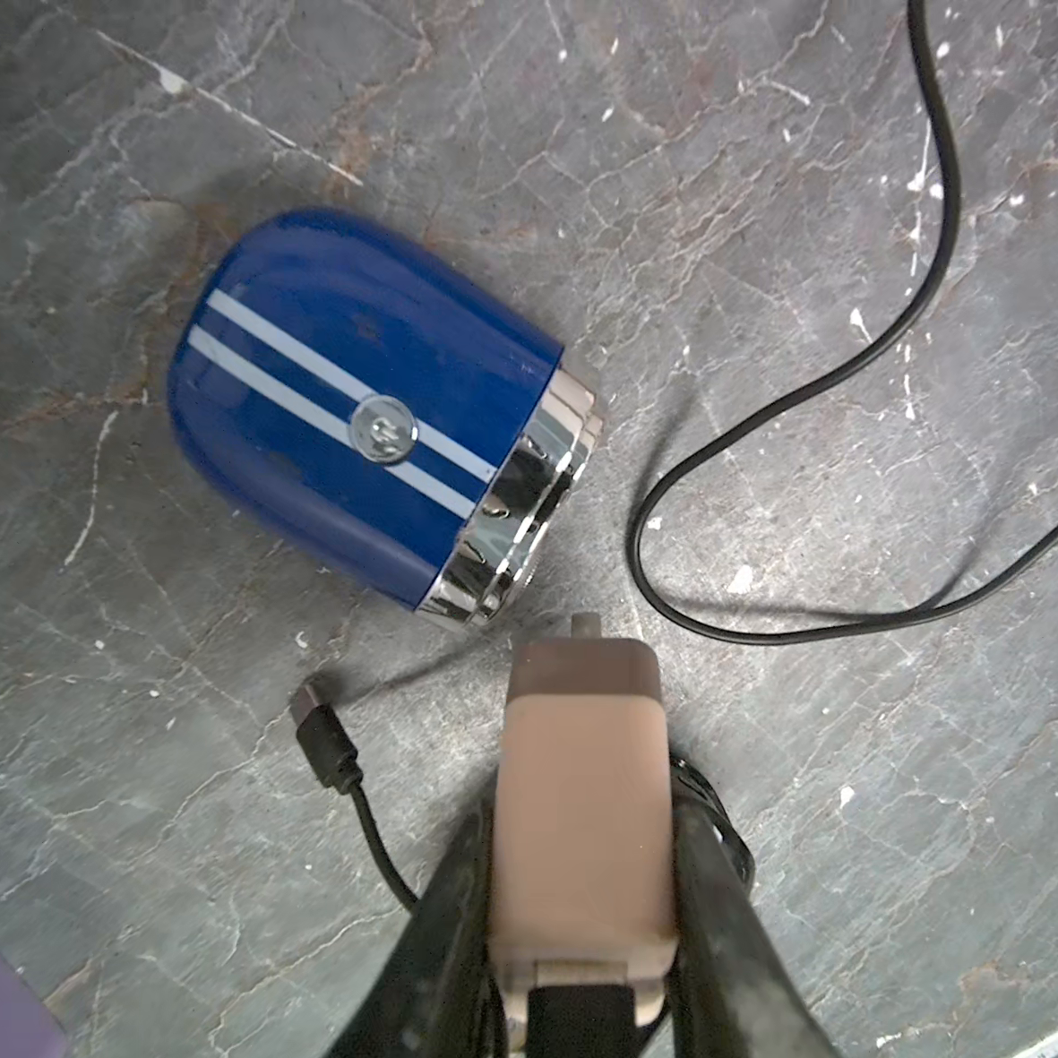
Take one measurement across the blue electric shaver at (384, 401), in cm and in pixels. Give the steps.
Physical size ≈ 5.3 cm
Edge pixels: (300, 546), (458, 275)
Apparent size = sqrt((458 - 300)^2 + (546 - 275)^2) = 314 px
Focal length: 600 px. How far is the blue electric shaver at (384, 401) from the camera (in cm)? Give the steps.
Distance from the camera = focal length * physical size / apparent size = 600 * 5.3 / 314 = 10.1 cm
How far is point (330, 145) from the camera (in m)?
0.117
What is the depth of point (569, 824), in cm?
8.5
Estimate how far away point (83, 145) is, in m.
0.111
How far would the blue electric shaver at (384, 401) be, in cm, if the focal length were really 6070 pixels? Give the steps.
Distance from the camera = focal length * physical size / apparent size = 6070 * 5.3 / 314 = 102.5 cm
